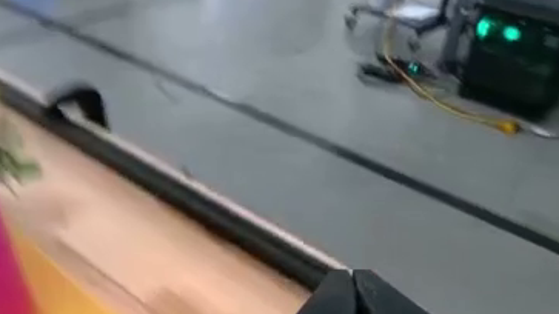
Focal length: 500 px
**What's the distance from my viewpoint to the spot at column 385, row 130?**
93.6 inches

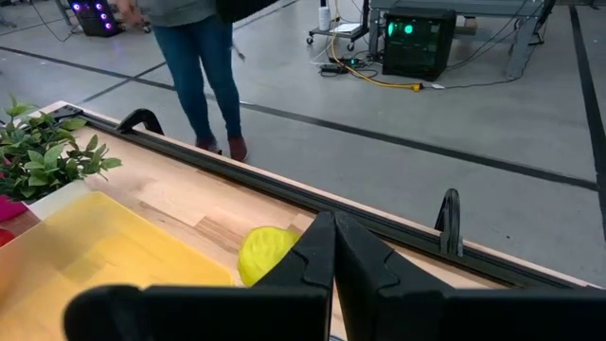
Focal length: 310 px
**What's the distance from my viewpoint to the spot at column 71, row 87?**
119.7 inches

